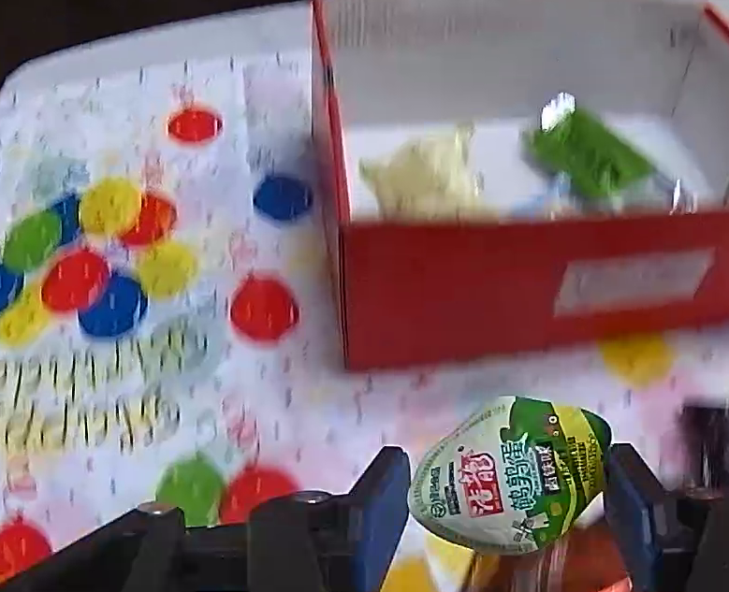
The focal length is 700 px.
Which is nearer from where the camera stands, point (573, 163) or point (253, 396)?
point (253, 396)

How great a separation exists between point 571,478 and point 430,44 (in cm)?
36.5

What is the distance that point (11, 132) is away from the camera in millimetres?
495

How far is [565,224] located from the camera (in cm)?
27.9

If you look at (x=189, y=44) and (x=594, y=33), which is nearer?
(x=594, y=33)

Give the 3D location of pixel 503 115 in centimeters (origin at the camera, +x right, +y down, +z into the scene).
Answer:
(9.9, -13.2, 49.1)

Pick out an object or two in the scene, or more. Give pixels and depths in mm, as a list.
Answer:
- pale packet (426, 174): 362 mm
- small green-and-white egg-shaped snack packet (515, 483): 143 mm
- open red box (571, 272): 306 mm

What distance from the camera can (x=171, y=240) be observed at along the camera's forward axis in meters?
0.42

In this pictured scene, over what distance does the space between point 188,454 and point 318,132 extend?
0.20 m

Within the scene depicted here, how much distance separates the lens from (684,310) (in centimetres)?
35.0

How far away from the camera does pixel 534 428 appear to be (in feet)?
0.48

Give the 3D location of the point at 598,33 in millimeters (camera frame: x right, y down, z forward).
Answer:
(157, -185, 445)

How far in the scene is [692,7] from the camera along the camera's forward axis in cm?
43.0

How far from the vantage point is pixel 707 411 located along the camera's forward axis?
1.038 feet

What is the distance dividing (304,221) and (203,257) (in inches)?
2.59

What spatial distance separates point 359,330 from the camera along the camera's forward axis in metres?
0.32

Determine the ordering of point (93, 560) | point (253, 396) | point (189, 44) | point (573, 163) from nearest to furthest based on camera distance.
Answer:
point (93, 560) → point (253, 396) → point (573, 163) → point (189, 44)

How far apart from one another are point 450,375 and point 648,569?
256 millimetres
